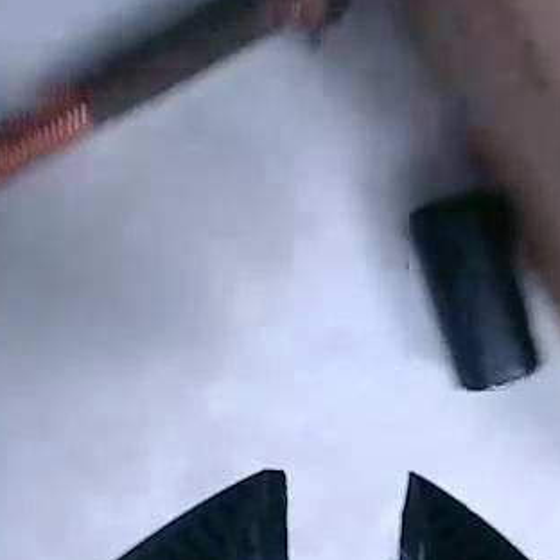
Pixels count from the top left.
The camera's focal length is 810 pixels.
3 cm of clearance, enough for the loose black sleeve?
Yep
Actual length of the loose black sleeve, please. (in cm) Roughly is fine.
Around 4 cm
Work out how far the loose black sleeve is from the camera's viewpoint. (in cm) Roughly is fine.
Around 14 cm
